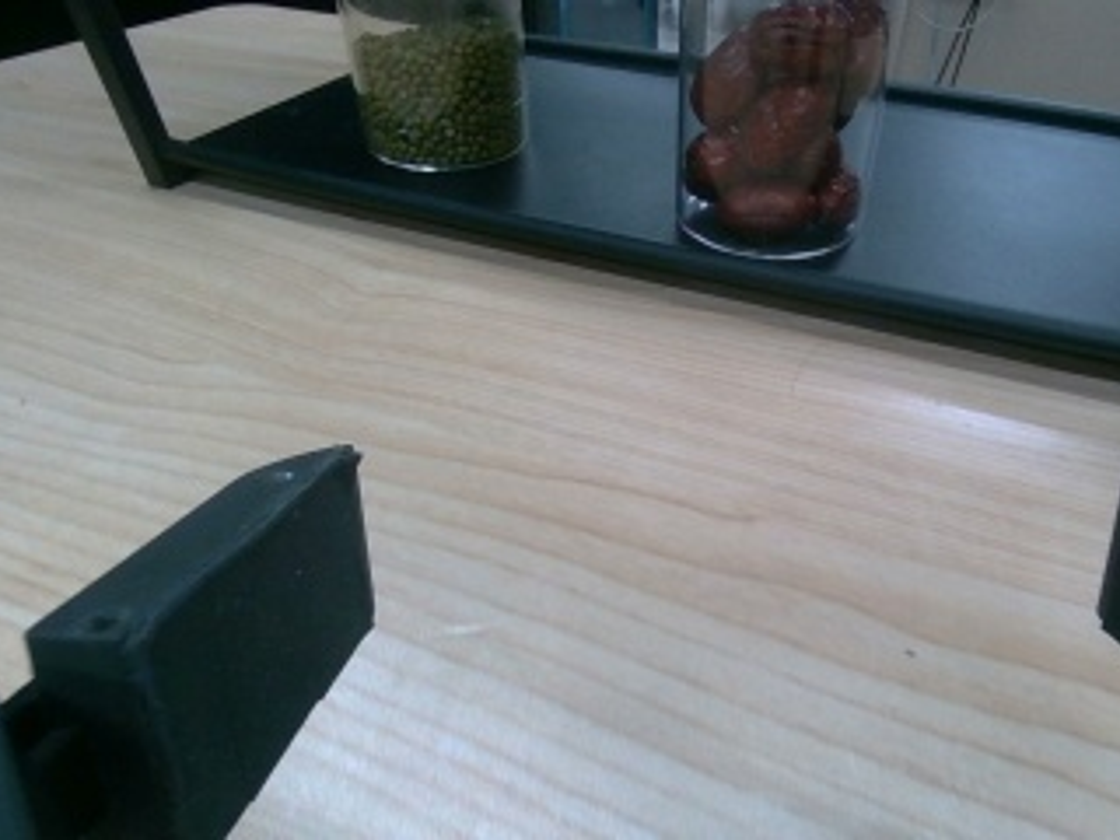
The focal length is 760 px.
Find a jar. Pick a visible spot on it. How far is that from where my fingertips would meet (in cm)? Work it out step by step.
Where the fingertips would meet: at (730, 464), depth ≈ 11.2 cm
Jar: at (432, 47), depth ≈ 26.4 cm
Ahead = object depth - fingertip depth = 26.4 - 11.2 = 15.2 cm
Right of the fingertips ≈ -9.2 cm
Down from the fingertips ≈ -13.6 cm
Distance = √(ahead² + right² + down²) = √(15.2² + (-9.2)² + (-13.6)²) = 22.4 cm
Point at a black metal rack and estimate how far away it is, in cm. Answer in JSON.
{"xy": [1055, 250], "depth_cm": 25.3}
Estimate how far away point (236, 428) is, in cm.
18.6
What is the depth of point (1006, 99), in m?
0.357
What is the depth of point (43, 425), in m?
0.185
